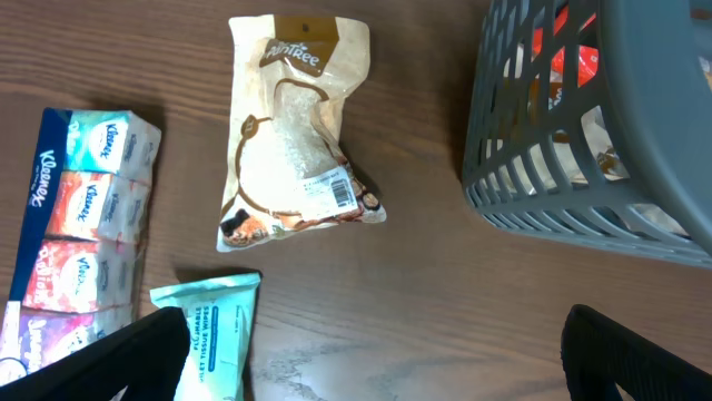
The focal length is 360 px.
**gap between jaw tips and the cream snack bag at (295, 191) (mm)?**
235mm.

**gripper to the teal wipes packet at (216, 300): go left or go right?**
Left.

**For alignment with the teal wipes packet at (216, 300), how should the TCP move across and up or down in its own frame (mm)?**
Left by 118mm, down by 134mm.

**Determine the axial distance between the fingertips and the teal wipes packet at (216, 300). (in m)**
0.162m.

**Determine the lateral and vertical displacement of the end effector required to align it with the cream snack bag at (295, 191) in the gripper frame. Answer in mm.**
Left by 55mm, down by 61mm.

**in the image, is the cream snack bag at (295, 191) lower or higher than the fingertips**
Higher.

